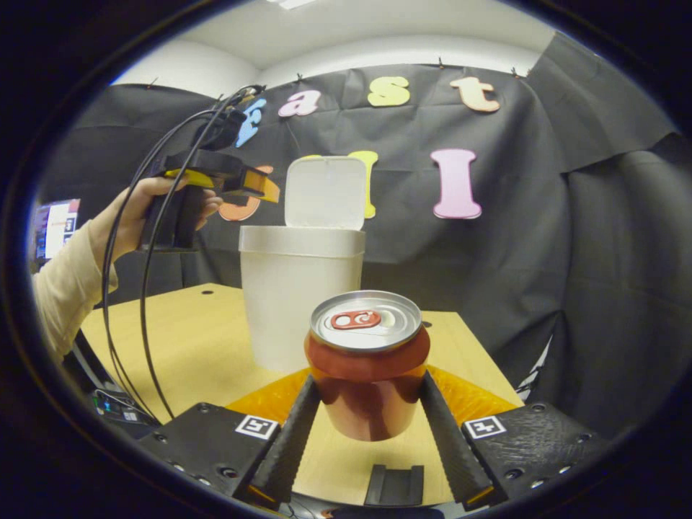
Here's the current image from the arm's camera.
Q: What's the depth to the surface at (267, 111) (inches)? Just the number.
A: 38.9
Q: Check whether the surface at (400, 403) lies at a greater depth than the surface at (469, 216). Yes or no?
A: no
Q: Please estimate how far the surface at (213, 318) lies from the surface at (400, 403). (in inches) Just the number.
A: 27.1
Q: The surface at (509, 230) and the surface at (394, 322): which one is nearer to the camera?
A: surface at (394, 322)
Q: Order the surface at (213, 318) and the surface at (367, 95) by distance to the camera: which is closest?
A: surface at (213, 318)
